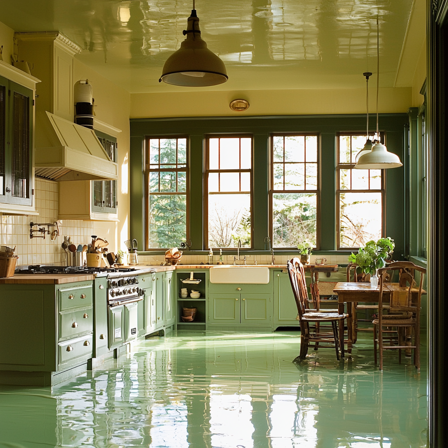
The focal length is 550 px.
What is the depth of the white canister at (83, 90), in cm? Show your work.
Edge pixels: (83, 80), (83, 102)
Physical size ≈ 25.1 cm
Size in the image = 102 - 80 = 22 px
Distance = focal length · physical size / size in the image = 550 · 25.1 / 22 = 627.5 cm
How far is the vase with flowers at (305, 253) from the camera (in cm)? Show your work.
Edge pixels: (305, 241), (305, 264)
Physical size ≈ 34.7 cm
Size in the image = 264 - 241 = 23 px
Distance = focal length · physical size / size in the image = 550 · 34.7 / 23 = 829.8 cm
